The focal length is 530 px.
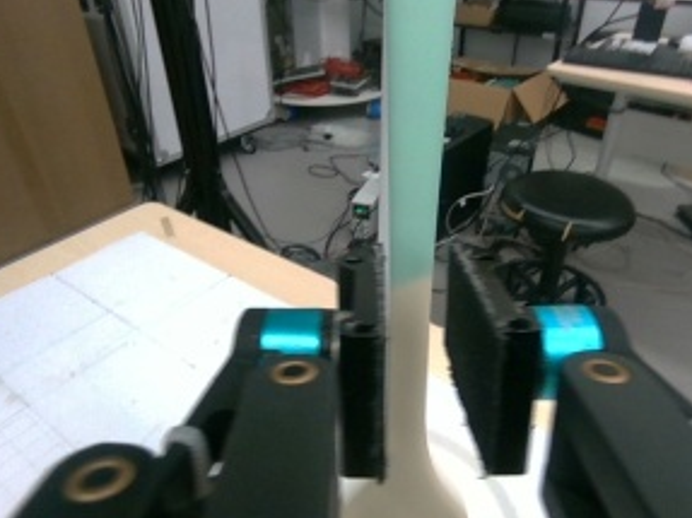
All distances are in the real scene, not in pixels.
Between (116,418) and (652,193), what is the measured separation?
7.526ft

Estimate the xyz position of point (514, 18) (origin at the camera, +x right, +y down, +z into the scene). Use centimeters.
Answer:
(91.6, -130.6, 282.8)

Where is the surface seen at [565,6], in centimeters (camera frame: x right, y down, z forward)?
(109.6, -126.3, 259.4)

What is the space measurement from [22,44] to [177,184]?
0.77m

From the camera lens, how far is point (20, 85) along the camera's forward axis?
1.82 m

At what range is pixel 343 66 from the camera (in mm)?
3066

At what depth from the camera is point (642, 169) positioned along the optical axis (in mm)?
2358

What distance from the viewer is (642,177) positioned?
7.540ft

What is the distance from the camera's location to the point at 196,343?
57.0 cm

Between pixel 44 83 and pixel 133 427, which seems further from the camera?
pixel 44 83

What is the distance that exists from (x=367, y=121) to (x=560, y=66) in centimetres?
168.2

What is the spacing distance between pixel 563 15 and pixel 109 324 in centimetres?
276.0

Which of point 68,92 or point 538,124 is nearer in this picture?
point 68,92

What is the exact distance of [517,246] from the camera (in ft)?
5.86

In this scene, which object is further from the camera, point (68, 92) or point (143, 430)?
point (68, 92)

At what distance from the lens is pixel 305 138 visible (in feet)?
9.51

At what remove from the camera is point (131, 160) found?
244.2cm
